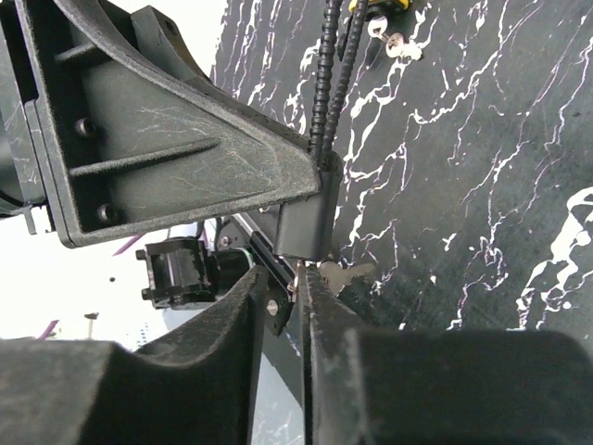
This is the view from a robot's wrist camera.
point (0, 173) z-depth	6.3 inches.
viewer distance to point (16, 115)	5.4 inches.
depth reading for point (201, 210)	5.2 inches.
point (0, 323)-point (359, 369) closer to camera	Point (359, 369).
